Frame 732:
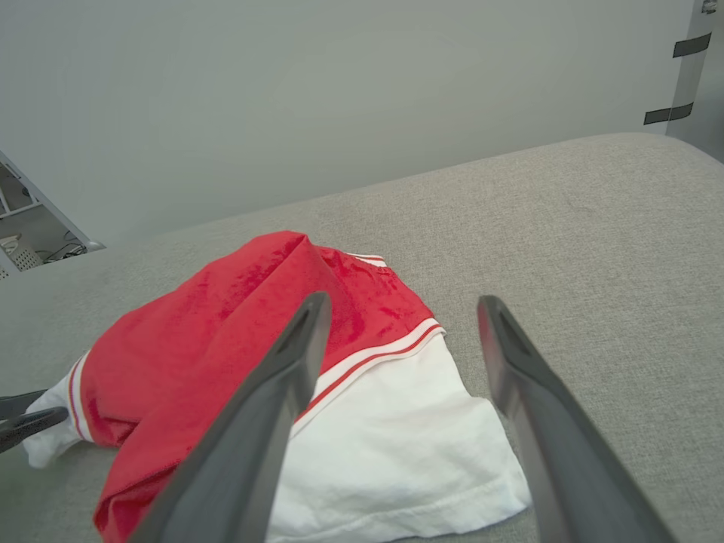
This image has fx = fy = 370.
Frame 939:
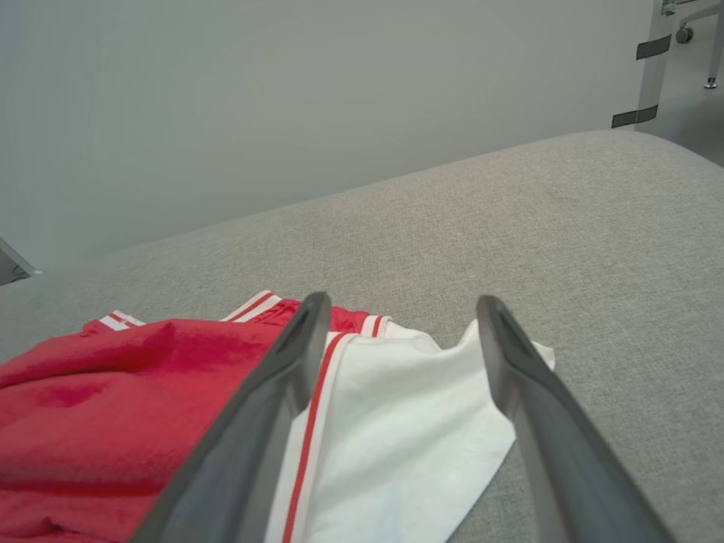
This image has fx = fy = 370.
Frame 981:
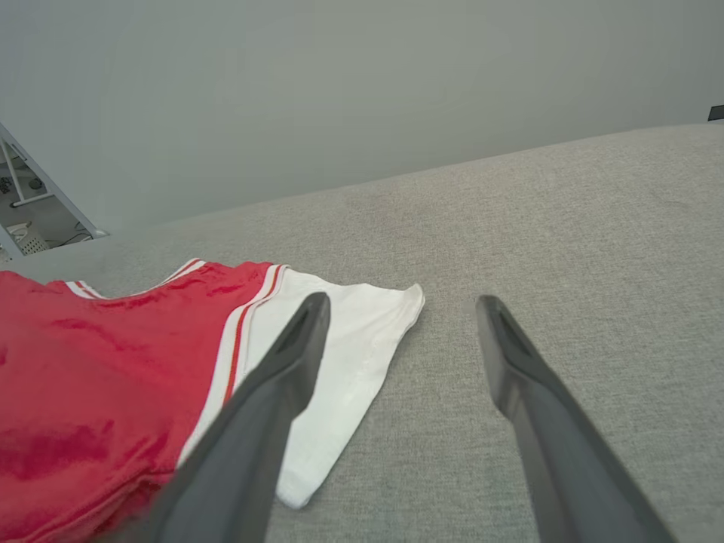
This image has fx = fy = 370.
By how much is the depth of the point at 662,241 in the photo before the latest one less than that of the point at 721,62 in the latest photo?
0.178 m
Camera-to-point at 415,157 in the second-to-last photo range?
0.586 m
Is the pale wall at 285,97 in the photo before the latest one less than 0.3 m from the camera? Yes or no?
No
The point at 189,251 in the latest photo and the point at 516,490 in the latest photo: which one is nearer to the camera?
The point at 516,490 in the latest photo
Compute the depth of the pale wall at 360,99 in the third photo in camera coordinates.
0.531 m
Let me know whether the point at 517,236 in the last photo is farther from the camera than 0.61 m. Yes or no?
No
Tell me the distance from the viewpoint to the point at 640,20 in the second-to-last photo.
0.439 m
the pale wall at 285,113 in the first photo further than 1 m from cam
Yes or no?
No
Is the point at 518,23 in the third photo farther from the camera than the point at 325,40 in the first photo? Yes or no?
No
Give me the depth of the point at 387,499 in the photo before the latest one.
0.156 m
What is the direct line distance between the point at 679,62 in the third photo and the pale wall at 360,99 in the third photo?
0.415 m
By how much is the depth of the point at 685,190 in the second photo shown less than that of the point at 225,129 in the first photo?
0.368 m
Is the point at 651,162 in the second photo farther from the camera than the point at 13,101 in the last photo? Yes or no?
No
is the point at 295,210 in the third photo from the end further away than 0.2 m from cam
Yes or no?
Yes
